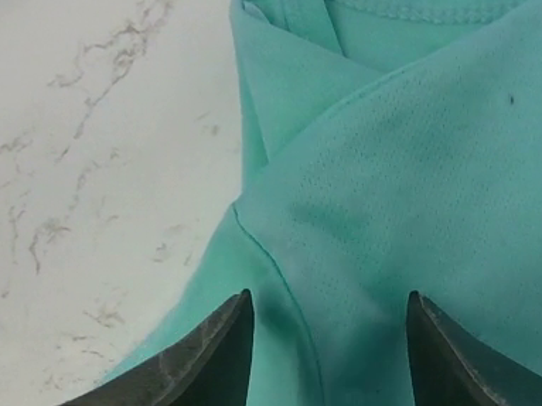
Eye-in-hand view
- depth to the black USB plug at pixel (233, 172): Not visible.
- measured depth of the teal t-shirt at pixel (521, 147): 5.6 in.
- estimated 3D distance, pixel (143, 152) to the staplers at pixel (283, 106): Not found.
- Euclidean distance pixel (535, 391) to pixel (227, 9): 6.7 in.
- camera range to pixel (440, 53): 5.8 in.
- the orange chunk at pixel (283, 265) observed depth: Can't see any orange chunk.
